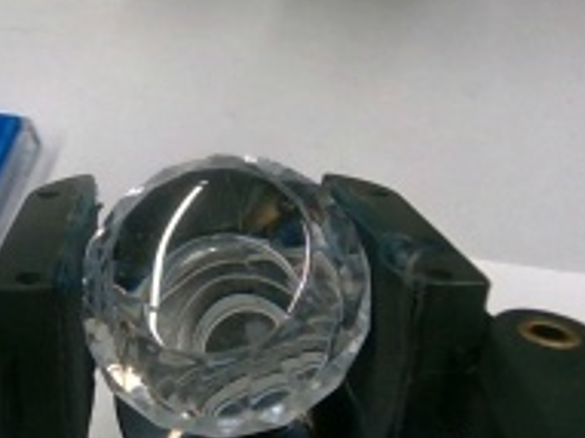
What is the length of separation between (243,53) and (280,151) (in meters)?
0.05

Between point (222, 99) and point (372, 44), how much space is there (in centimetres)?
5.6

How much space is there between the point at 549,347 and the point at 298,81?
0.17 m

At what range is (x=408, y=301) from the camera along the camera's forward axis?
0.276 feet

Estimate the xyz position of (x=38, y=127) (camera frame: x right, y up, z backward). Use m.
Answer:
(-0.089, 0.033, -0.226)

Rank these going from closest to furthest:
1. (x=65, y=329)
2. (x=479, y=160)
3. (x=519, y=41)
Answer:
(x=65, y=329)
(x=479, y=160)
(x=519, y=41)

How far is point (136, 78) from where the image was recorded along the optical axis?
0.779 ft

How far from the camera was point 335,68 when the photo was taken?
0.24 meters

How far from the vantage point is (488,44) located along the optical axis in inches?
9.62

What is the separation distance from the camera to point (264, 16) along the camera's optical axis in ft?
0.83

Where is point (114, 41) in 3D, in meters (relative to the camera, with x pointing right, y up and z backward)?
(-0.067, 0.067, -0.248)

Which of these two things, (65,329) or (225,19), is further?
(225,19)

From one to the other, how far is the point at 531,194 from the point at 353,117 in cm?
5.8

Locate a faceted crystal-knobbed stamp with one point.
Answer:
(222, 289)

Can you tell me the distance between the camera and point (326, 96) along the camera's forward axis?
232mm

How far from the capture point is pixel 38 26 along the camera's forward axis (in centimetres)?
25.2

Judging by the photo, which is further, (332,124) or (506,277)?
(332,124)

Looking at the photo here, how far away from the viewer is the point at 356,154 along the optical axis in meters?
0.22
